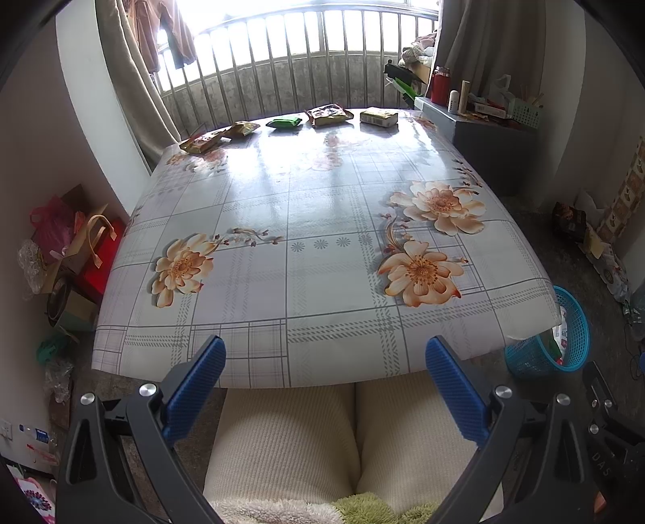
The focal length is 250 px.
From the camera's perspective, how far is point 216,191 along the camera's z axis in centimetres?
36.6

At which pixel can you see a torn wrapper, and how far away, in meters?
(328, 115), 0.488 meters

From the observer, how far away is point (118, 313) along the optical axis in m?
0.236

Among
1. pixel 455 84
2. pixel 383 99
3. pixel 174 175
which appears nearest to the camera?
pixel 174 175

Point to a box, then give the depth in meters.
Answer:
(378,116), 0.452 meters

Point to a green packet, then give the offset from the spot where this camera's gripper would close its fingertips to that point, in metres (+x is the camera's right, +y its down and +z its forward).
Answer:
(285, 121), offset (-0.083, -0.375, 0.353)

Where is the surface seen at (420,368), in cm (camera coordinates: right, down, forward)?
(8.3, 8.1, 18.6)

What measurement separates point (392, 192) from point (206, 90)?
85.42 inches

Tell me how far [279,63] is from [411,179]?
1955 mm

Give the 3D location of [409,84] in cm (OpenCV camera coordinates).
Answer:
(56.9, -121.3, 119.9)

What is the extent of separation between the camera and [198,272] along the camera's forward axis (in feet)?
0.862

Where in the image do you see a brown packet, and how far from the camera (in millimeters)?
[200, 142], 496 millimeters

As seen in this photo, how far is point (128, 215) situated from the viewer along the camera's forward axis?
2.763ft

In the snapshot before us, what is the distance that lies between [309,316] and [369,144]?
0.351m

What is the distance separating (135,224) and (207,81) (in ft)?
6.511

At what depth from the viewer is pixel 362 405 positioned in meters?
0.225

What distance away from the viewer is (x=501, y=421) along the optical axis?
0.048 metres

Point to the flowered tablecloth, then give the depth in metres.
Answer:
(322,210), 0.306 metres

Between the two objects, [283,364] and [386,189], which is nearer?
[283,364]

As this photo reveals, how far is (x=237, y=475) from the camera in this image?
0.508ft

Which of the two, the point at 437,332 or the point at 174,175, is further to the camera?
the point at 174,175

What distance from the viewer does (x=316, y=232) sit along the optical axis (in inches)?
11.13
